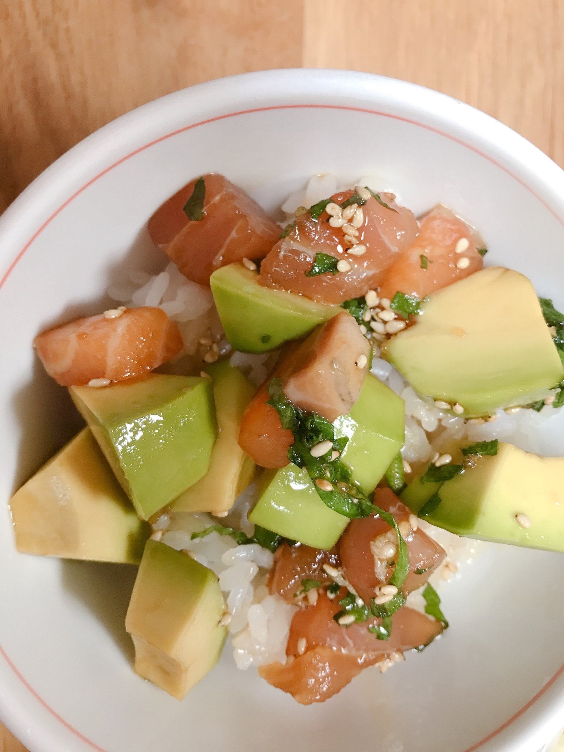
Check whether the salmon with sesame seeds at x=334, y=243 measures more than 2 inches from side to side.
No.
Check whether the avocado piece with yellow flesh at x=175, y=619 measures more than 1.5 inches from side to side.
No.
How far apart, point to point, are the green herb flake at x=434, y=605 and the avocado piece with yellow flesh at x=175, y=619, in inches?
Around 2.3 inches.
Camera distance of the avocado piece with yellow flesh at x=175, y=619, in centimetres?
Around 13.1 centimetres.
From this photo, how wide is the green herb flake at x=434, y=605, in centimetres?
Around 0.4 centimetres.
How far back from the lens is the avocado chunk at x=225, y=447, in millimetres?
Around 135 millimetres.
